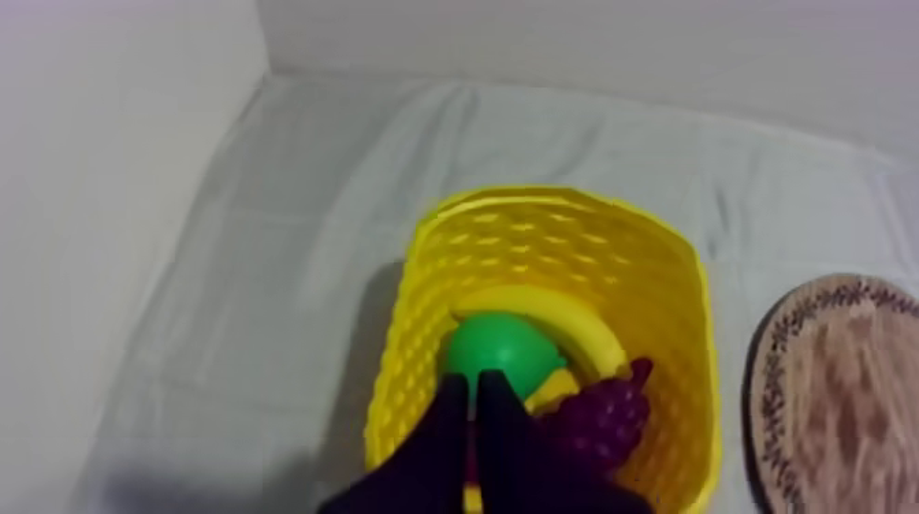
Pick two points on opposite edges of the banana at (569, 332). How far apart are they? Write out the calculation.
Actual span ≈ 12.0 cm
Endpoints: (480, 290), (625, 359)
Span in pixels = √((625 − 480)² + (359 − 290)²) = 161 px
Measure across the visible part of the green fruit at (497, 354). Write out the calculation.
Actual span ≈ 6.9 cm
Endpoints: (466, 319), (531, 393)
Span in pixels = √((531 − 466)² + (393 − 319)²) = 98 px
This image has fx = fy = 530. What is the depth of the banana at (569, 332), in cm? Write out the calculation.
Depth = focal length × actual span ÷ span in pixels = 530 × 12.0 ÷ 161 = 39.5 cm
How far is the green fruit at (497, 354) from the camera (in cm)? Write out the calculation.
Depth = focal length × actual span ÷ span in pixels = 530 × 6.9 ÷ 98 = 37.3 cm
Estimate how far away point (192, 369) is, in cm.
39.7
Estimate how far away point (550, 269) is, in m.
0.397
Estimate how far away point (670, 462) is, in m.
0.279
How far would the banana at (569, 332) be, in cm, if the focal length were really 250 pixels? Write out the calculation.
Depth = focal length × actual span ÷ span in pixels = 250 × 12.0 ÷ 161 = 18.6 cm
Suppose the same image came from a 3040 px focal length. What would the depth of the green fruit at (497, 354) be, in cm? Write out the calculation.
Depth = focal length × actual span ÷ span in pixels = 3040 × 6.9 ÷ 98 = 214.0 cm
